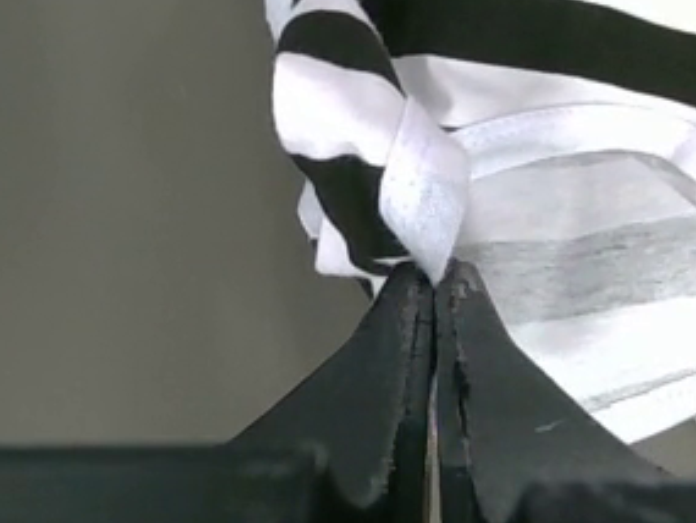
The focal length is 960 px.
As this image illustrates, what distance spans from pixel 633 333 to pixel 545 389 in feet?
0.456

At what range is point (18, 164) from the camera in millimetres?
305

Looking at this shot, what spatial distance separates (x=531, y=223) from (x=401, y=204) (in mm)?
98

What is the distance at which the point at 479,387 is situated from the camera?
9.4cm

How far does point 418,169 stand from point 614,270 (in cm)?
10.5

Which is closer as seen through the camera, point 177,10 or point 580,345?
point 580,345

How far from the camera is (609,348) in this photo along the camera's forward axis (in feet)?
0.736

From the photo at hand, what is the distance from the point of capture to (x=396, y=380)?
9.7 centimetres

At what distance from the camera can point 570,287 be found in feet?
0.729

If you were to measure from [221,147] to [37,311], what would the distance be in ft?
0.252

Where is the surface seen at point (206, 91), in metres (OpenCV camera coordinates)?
(-0.043, -0.053, 0.296)

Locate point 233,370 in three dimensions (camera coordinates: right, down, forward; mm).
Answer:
(-35, 33, 304)

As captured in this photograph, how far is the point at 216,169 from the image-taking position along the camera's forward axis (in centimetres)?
29.8

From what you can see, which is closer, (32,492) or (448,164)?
(32,492)

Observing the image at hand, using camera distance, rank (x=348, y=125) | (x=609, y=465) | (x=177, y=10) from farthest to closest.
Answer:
(x=177, y=10)
(x=348, y=125)
(x=609, y=465)

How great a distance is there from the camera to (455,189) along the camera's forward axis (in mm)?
135

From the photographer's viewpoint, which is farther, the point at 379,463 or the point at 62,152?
the point at 62,152

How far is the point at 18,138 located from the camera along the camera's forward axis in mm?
304

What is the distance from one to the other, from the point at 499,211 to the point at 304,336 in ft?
0.318

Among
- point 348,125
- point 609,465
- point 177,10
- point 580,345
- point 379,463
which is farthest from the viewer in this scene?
point 177,10

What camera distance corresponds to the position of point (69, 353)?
30.9 centimetres

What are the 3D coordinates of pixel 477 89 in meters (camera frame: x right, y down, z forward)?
(0.031, -0.041, 0.223)

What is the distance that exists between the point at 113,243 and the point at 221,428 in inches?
2.61
